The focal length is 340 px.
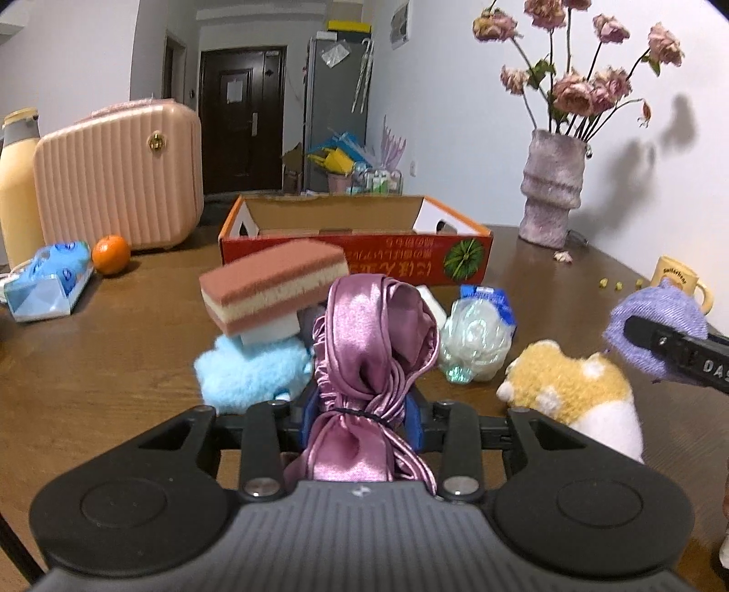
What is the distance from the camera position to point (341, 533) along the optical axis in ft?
0.155

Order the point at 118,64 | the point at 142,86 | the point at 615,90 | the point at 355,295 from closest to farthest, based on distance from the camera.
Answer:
1. the point at 355,295
2. the point at 615,90
3. the point at 118,64
4. the point at 142,86

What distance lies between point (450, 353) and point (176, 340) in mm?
252

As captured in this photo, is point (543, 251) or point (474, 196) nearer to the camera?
point (543, 251)

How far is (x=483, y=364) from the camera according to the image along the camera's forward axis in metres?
0.249

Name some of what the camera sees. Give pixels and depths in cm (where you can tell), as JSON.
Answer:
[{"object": "open red cardboard box", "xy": [355, 255], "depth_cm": 37.9}, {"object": "pouch", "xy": [656, 318]}, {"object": "pink ribbed case", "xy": [118, 177], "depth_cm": 39.9}, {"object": "yellow bottle", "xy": [16, 191]}, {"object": "blue tissue pack", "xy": [50, 282]}, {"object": "blue plush", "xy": [250, 373], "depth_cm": 21.6}]

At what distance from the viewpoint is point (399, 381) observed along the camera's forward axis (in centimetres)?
12.5

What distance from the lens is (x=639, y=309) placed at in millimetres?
187

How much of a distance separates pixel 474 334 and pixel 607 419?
12.0 cm

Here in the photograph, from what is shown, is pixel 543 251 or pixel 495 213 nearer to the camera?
pixel 543 251

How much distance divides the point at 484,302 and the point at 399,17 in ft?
7.966

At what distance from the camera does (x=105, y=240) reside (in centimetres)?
39.0

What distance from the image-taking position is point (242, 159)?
168.84 inches

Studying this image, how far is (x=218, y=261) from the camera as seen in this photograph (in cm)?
46.2

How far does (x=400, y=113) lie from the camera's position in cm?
201.0

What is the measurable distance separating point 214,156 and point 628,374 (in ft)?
16.474

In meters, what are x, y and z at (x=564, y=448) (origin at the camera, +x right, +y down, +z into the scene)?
(0.056, 0.040, 0.076)

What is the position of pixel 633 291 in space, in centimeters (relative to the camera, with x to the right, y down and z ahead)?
(49.9, -2.3, 48.2)
